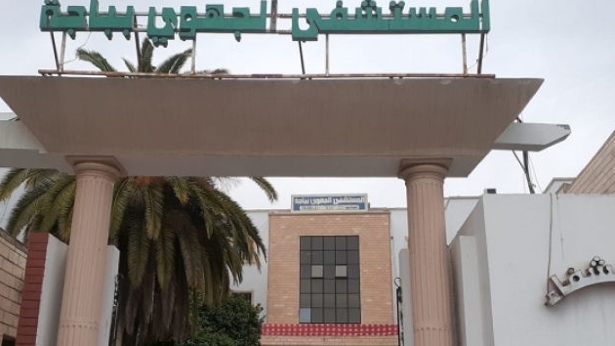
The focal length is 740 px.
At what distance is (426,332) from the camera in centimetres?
1012

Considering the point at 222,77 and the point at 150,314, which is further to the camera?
the point at 150,314

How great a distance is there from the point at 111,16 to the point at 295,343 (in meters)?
24.5

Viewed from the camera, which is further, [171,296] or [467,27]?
[171,296]

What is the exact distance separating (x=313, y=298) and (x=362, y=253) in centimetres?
324

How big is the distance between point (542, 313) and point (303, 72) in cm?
460

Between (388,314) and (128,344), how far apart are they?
685 inches

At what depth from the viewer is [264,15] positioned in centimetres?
1048

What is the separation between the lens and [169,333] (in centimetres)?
2008

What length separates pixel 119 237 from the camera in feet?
60.1

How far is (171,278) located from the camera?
18.5 m

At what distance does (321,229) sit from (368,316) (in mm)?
4891

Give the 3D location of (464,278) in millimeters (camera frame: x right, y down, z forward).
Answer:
(2208, 1479, 10270)

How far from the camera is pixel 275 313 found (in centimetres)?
3520

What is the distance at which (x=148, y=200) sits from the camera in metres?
17.8

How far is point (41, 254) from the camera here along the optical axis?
1074 centimetres

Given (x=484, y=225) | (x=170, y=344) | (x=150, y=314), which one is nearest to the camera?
(x=484, y=225)

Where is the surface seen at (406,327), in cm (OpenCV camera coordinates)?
(147, 230, 1083)

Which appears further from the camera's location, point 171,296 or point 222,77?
point 171,296

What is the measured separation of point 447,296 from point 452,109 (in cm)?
266

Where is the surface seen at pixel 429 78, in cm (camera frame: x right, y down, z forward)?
(167, -129, 1009)

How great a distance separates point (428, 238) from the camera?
10.6m

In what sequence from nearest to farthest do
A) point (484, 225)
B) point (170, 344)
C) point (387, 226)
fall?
point (484, 225)
point (170, 344)
point (387, 226)
